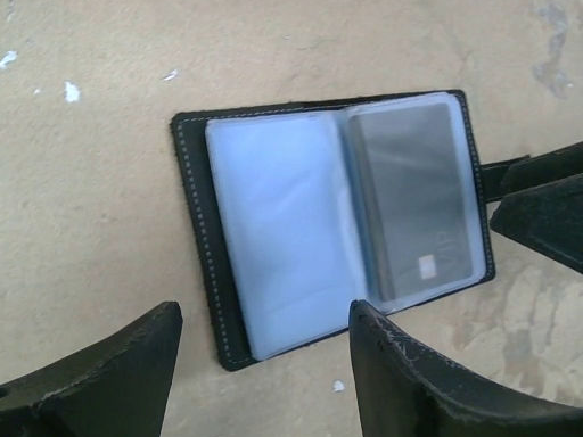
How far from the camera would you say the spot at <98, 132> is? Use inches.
6.4

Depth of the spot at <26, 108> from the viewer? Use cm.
15.3

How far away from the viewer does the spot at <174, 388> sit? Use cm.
17.0

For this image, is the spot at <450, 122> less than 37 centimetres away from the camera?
yes

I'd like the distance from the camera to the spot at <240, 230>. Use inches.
6.8

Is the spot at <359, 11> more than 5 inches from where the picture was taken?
yes

